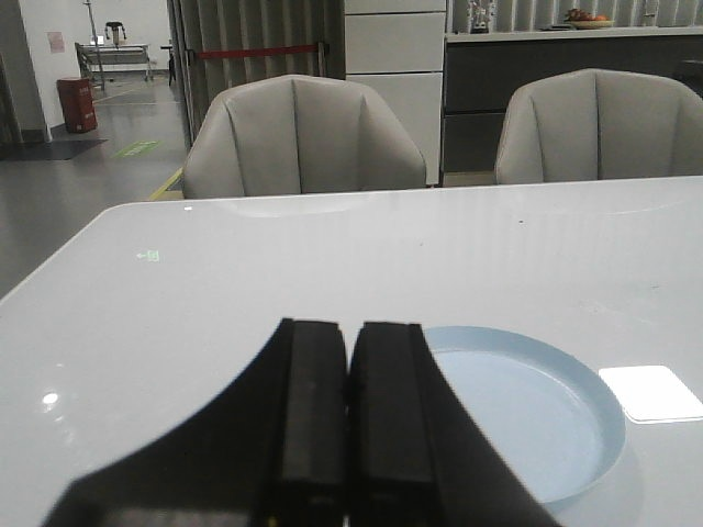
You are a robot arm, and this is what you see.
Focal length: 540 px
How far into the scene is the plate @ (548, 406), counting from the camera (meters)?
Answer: 0.391
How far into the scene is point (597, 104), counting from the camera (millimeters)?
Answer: 1091
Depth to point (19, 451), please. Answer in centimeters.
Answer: 36.9
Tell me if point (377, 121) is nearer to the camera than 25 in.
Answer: no
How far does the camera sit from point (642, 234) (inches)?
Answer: 27.1
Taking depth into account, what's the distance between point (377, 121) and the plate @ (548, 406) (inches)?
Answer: 32.4
